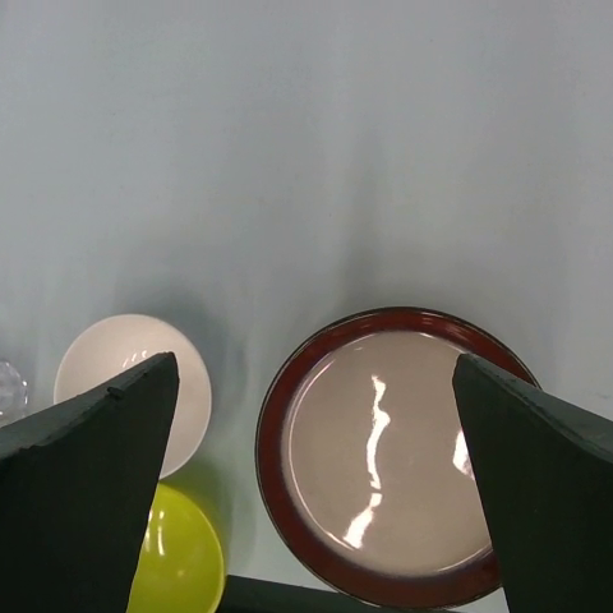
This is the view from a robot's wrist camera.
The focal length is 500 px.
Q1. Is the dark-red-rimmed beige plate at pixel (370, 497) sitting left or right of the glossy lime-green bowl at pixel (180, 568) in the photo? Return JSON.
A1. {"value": "right"}

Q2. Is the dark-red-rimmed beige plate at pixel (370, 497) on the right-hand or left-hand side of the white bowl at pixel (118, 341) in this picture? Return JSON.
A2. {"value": "right"}

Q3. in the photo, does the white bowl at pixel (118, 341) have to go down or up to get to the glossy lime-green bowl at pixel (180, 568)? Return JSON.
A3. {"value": "down"}

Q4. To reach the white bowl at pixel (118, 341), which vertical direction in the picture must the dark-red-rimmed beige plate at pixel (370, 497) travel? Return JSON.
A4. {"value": "up"}

